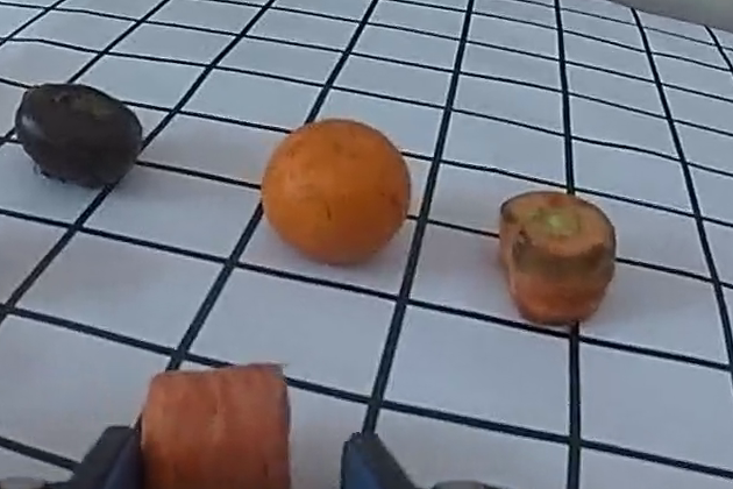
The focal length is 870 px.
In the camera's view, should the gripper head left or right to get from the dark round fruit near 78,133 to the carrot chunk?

right

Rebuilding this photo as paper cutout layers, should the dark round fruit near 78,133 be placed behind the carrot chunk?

yes

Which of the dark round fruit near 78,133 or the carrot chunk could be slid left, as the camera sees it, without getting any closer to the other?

the dark round fruit

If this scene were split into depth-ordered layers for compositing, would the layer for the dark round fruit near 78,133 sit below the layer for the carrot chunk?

yes

